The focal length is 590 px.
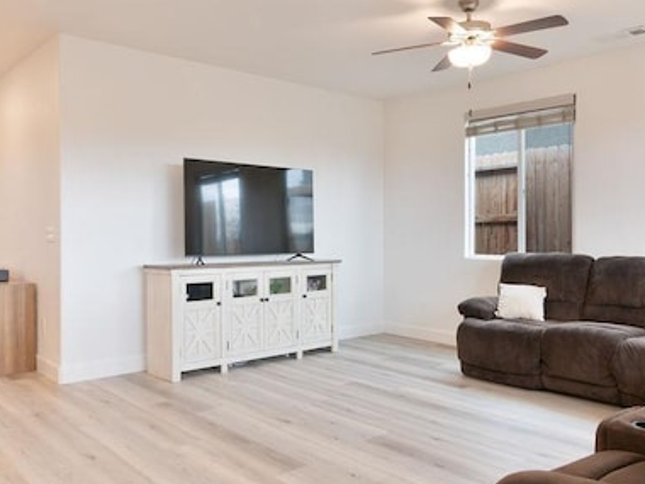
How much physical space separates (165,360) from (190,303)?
502 mm

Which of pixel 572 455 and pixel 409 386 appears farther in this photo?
pixel 409 386

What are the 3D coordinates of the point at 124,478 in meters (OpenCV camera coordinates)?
(-0.95, 1.14, 2.88)

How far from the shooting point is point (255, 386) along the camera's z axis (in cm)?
460

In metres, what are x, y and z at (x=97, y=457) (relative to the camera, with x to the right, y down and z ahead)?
(-1.18, 1.13, 3.13)

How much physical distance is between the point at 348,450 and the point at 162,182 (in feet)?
9.92

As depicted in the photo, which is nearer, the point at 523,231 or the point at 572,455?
the point at 572,455

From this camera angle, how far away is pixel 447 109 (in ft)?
20.7

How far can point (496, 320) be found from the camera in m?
4.87

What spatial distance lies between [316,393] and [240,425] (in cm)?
86

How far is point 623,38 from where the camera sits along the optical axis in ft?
15.3

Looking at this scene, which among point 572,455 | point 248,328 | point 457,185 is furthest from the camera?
point 457,185

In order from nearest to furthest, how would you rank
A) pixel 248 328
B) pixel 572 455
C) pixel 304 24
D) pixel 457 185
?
pixel 572 455, pixel 304 24, pixel 248 328, pixel 457 185

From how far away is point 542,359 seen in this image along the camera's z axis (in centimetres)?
436

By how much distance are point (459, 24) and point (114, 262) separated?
3232mm

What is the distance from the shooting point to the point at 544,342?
4343 mm

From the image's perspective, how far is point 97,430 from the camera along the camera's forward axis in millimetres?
3559

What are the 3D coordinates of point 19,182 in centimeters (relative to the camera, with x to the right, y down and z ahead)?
(-276, -54, 547)

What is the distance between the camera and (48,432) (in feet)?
11.6

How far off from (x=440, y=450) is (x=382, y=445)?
0.31m

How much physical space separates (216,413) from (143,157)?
236 centimetres

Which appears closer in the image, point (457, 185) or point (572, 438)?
point (572, 438)

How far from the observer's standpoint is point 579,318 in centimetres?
480
